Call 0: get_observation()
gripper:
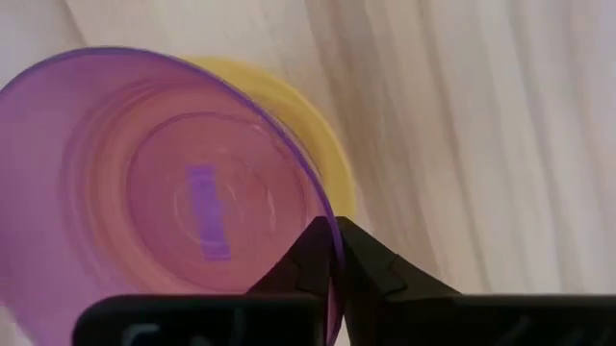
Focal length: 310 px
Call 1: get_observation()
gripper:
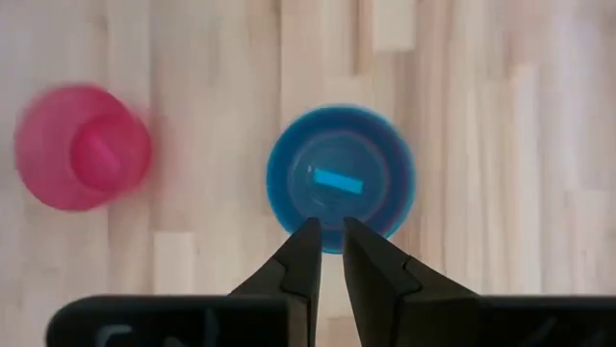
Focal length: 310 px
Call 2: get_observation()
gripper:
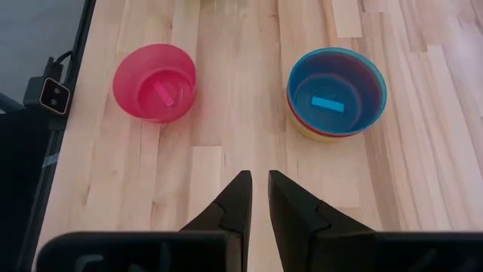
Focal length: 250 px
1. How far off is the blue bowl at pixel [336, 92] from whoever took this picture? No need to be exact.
The estimated depth of the blue bowl at pixel [336, 92] from the camera is 35 centimetres.
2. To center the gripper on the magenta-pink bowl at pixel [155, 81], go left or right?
To grasp the magenta-pink bowl at pixel [155, 81], the jaws have to slide left.
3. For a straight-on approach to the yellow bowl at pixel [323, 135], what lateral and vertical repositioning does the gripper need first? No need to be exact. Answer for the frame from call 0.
Lining the jaws up with the yellow bowl at pixel [323, 135] requires a translation of 0 centimetres left and 2 centimetres up.
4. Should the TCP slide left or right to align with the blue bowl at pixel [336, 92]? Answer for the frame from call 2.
The lateral correction needed for the blue bowl at pixel [336, 92] is to the right.
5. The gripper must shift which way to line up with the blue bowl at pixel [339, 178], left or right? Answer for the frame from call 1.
Relative to the gripper, the blue bowl at pixel [339, 178] is on the right.
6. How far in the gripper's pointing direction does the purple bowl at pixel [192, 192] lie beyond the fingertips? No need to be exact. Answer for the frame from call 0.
Projected onto the approach axis, the distance from the fingertips to the purple bowl at pixel [192, 192] comes to 3 centimetres.
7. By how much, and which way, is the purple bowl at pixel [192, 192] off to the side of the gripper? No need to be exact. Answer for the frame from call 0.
The lateral move that lines the hand up with the purple bowl at pixel [192, 192] is 6 centimetres left.
